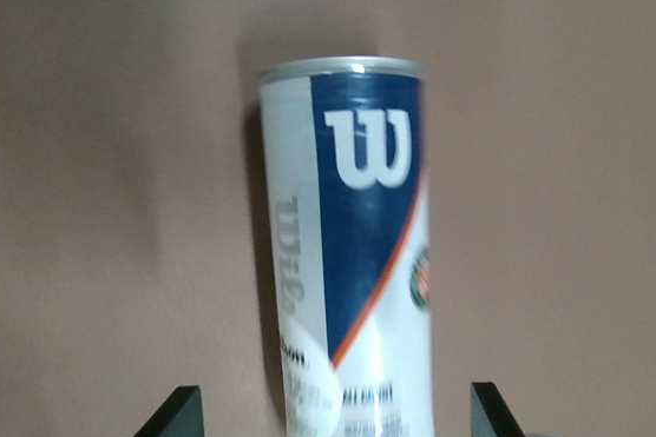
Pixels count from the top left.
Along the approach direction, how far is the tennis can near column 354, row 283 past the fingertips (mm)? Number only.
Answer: 31
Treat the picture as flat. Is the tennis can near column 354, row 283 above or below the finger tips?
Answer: Above.
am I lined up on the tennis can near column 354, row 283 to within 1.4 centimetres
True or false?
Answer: False.
